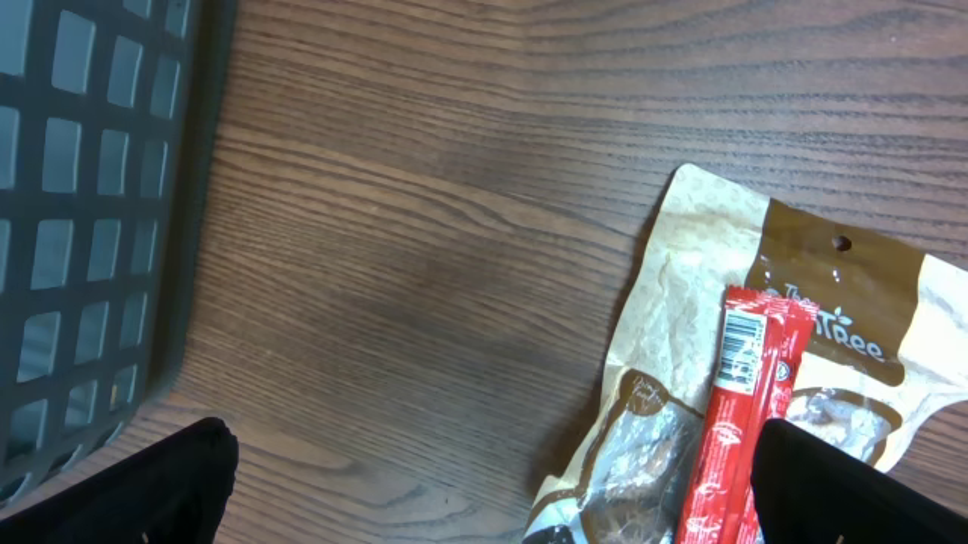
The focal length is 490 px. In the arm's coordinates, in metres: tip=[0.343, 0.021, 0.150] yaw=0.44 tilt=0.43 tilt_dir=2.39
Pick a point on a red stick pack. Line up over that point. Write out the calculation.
Red stick pack: at (767, 322)
Going straight down, the gripper lands at: (535, 322)
Offset right in the picture: about 0.097 m
Offset up in the picture: about 0.009 m
Picture right, in the arm's axes = (cos(yaw), sin(yaw)) = (cos(0.44), sin(0.44)) = (0.905, 0.426)
Picture up, in the arm's axes = (-sin(yaw), cos(yaw)) = (-0.426, 0.905)
Move = offset right * picture right + offset up * picture up = 0.097 * (0.905, 0.426) + 0.009 * (-0.426, 0.905) = (0.084, 0.049) m
Target = tip + move = (0.343, 0.021) + (0.084, 0.049) = (0.427, 0.070) m
Distance to move = sqrt(0.084^2 + 0.049^2) = 0.097 m
Lined up before moving (within 0.02 m)? 0.097 >= 0.02, so no
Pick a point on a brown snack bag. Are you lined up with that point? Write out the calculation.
Brown snack bag: at (882, 375)
Going straight down, the gripper lands at: (535, 322)
Offset right in the picture: about 0.148 m
Offset up in the picture: about -0.013 m
Picture right, in the arm's axes = (cos(yaw), sin(yaw)) = (cos(0.44), sin(0.44)) = (0.905, 0.426)
Picture up, in the arm's axes = (-sin(yaw), cos(yaw)) = (-0.426, 0.905)
Move = offset right * picture right + offset up * picture up = 0.148 * (0.905, 0.426) + (-0.013) * (-0.426, 0.905) = (0.139, 0.051) m
Target = tip + move = (0.343, 0.021) + (0.139, 0.051) = (0.482, 0.072) m
Distance to move = sqrt(0.139^2 + 0.051^2) = 0.148 m
Lined up (within 0.02 m)? 0.148 >= 0.02, so no
